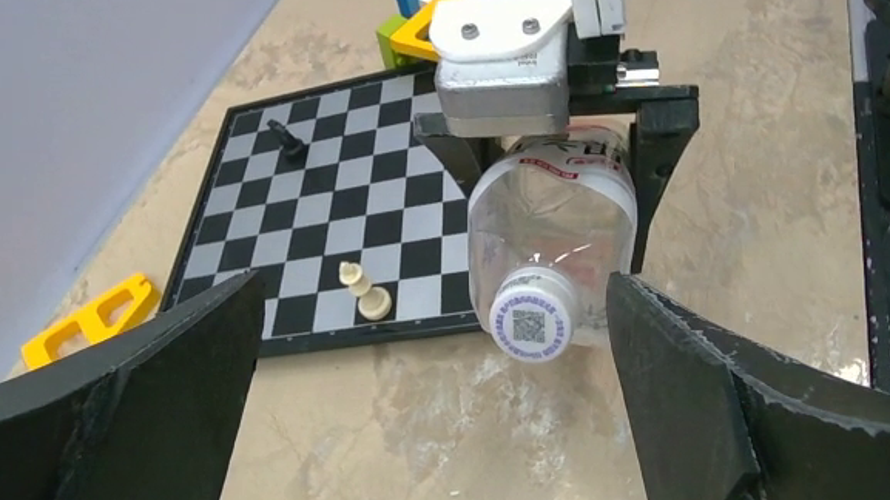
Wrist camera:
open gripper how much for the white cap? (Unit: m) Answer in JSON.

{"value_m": 0.028}

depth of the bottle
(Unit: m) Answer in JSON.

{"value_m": 0.247}

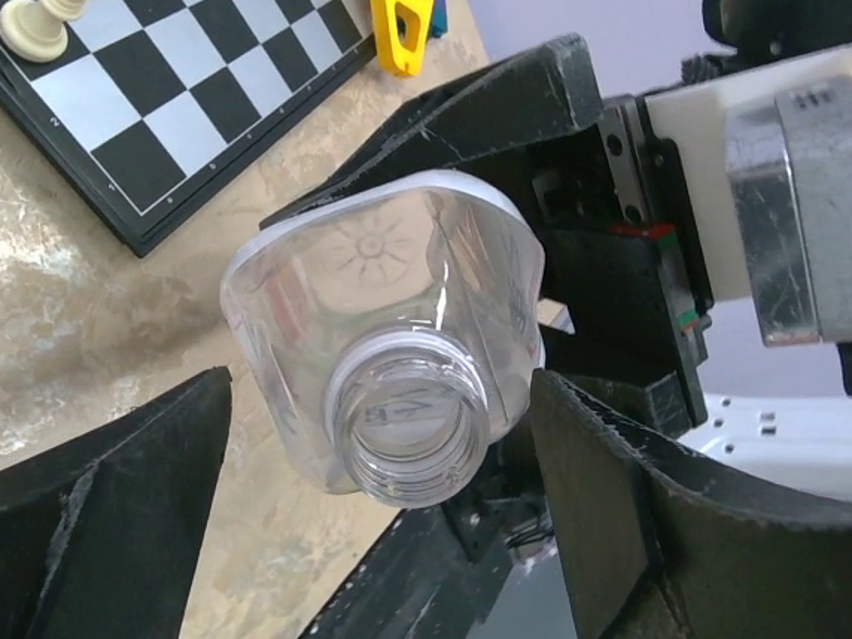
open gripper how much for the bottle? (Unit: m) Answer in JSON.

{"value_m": 0.079}

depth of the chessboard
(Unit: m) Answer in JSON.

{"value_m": 0.340}

